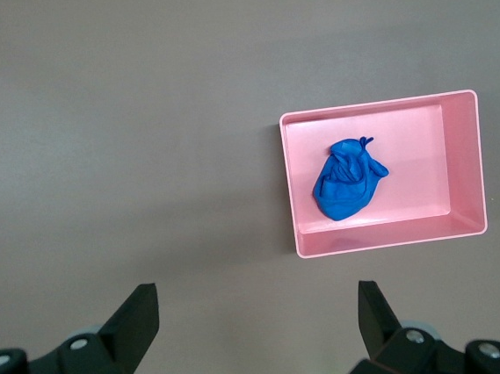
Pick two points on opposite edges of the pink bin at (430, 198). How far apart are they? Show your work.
Actual size ~ 33.2 cm
Opposite edges: (288, 186), (481, 162)
Apparent size = sqrt((481 - 288)**2 + (186 - 162)**2) = 194 px
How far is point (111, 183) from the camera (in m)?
0.646
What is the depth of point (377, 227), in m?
0.639
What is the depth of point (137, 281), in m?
0.666
